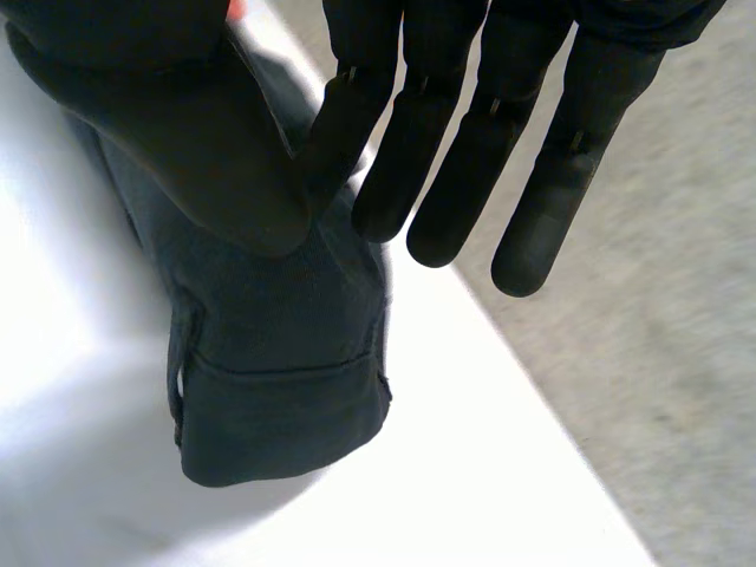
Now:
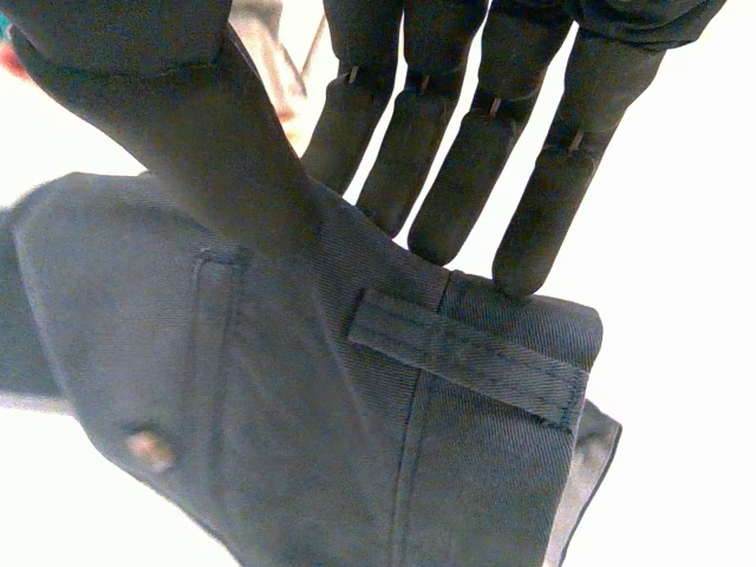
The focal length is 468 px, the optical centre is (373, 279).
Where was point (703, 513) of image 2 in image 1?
[520, 447]
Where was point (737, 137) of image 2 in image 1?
[649, 109]
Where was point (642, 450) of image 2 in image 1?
[484, 385]
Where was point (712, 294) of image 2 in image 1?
[586, 258]
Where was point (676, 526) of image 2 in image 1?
[493, 453]
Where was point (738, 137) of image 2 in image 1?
[650, 109]
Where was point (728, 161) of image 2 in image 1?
[635, 131]
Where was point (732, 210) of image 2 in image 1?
[625, 180]
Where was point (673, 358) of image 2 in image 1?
[537, 312]
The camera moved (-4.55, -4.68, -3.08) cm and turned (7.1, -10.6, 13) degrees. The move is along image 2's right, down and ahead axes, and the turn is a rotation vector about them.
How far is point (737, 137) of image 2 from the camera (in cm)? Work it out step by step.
Same point in image 1: (649, 109)
Lens distortion: small
Without the rotation = (649, 109) rotated by (-7.1, 10.6, -13) degrees = (718, 83)
Shift in y = 83 - 137 = -54 px
Pixels from centre = 83 - 279 = -196 px
Depth = (focal length * move down - pixels from centre * move ahead) / shift = (468 * (-4.68) - (-196) * (-3.08)) / (-54) = (-2190.24 - 603.68) / (-54) = -2793.92 / (-54) = 51.7 cm
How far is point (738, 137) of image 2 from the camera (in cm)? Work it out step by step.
Same point in image 1: (650, 109)
Lens distortion: small
Without the rotation = (650, 109) rotated by (-7.1, 10.6, -13) degrees = (719, 83)
Shift in y = 83 - 137 = -54 px
Pixels from centre = 83 - 279 = -196 px
Depth = (focal length * move down - pixels from centre * move ahead) / shift = (468 * (-4.68) - (-196) * (-3.08)) / (-54) = (-2190.24 - 603.68) / (-54) = -2793.92 / (-54) = 51.7 cm
